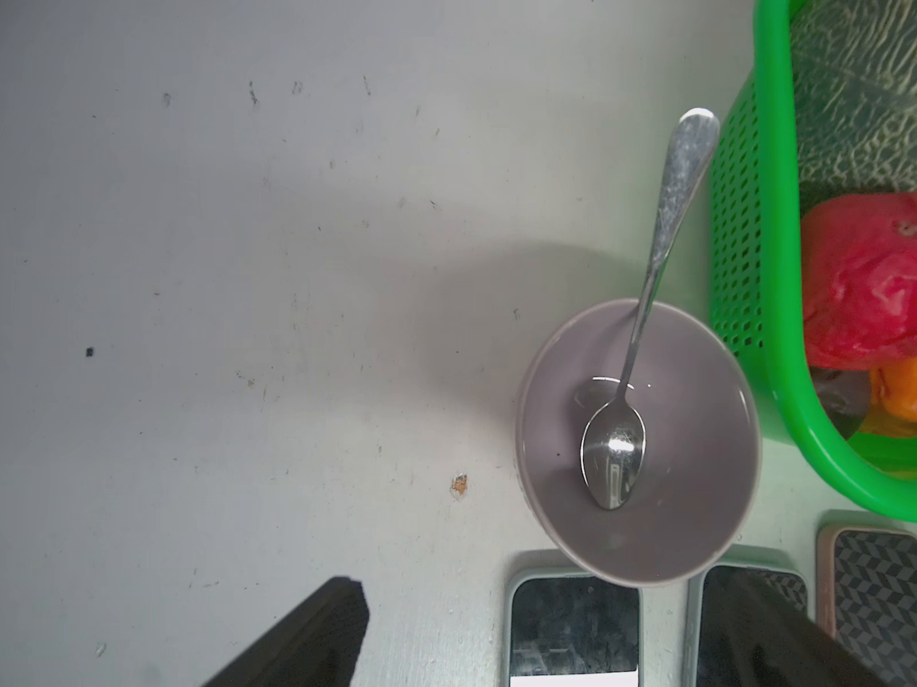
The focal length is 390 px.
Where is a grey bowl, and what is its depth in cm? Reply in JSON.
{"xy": [653, 542], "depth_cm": 17.6}
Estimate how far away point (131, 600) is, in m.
0.189
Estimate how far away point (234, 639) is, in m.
0.191
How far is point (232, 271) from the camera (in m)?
0.211
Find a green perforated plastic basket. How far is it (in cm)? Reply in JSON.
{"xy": [916, 480], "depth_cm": 15.4}
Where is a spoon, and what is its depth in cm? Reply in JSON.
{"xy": [614, 435], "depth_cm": 20.2}
